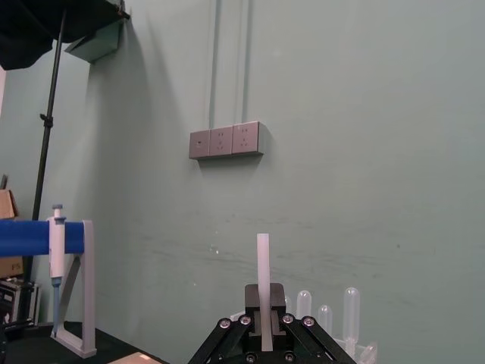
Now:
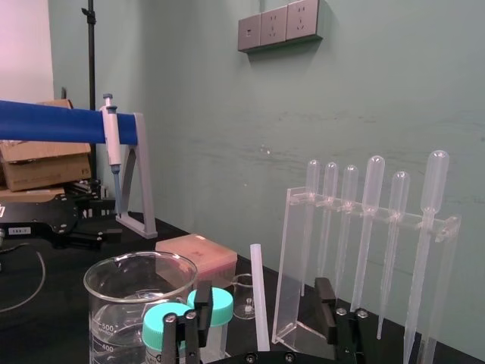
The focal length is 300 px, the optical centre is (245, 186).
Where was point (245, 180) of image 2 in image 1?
[194, 280]
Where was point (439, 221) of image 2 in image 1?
[360, 348]
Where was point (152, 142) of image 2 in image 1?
[99, 237]
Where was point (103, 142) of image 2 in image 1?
[46, 253]
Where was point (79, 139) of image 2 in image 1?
[19, 252]
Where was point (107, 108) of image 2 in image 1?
[56, 219]
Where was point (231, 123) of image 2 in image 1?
[181, 222]
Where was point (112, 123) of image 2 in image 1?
[59, 235]
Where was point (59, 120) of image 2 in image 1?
[0, 234]
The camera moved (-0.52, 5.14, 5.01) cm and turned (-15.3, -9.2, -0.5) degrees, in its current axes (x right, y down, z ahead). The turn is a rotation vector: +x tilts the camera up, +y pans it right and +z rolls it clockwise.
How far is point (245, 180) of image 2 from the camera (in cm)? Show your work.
Match in image 1: (194, 280)
Lens distortion: small
With the camera's turn undone = (194, 280) rotated by (15.3, 9.2, 0.5) degrees = (244, 196)
Shift in y = 196 − 180 = 16 px
Pixels from centre = 196 − 186 = 10 px
Depth = (focal length × move down − pixels from centre × move ahead) ÷ shift = (300 × 5.14 − 10 × 5.01) ÷ 16 = (1542 − 50.1) ÷ 16 = 1491.9 ÷ 16 = 93.2 cm
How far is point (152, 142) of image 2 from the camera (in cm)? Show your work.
Match in image 1: (99, 237)
Lens distortion: small
With the camera's turn undone = (99, 237) rotated by (15.3, 9.2, 0.5) degrees = (156, 155)
Shift in y = 155 − 142 = 13 px
Pixels from centre = 155 − 186 = -31 px
Depth = (focal length × move down − pixels from centre × move ahead) ÷ shift = (300 × 5.14 − (-31) × 5.01) ÷ 13 = (1542 − (-155.31)) ÷ 13 = 1697.31 ÷ 13 = 130.6 cm
